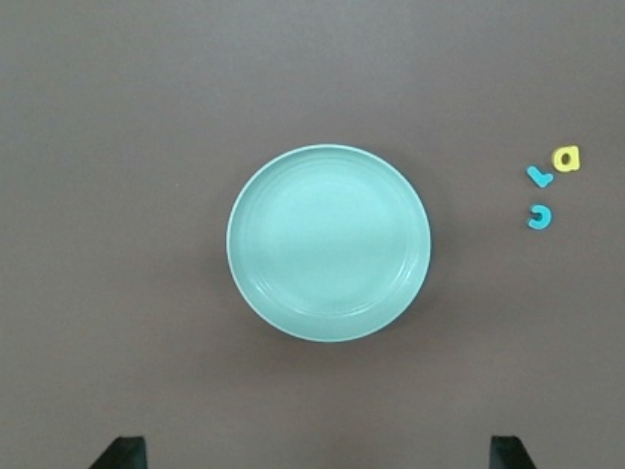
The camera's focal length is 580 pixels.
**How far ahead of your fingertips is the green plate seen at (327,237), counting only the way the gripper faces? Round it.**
42 centimeters ahead.

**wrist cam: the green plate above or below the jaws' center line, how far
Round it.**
Just 2 centimeters up.

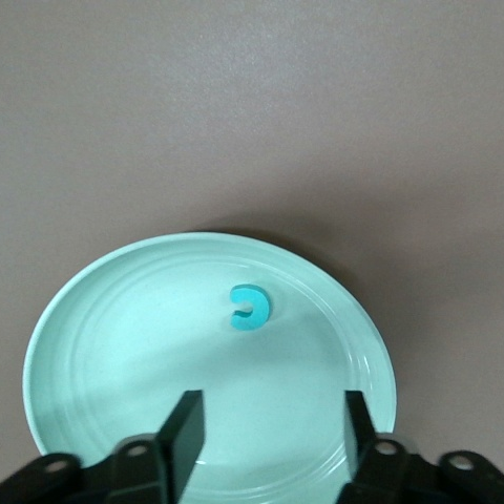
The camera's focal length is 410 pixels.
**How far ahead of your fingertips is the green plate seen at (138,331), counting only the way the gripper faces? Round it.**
6 centimeters ahead.

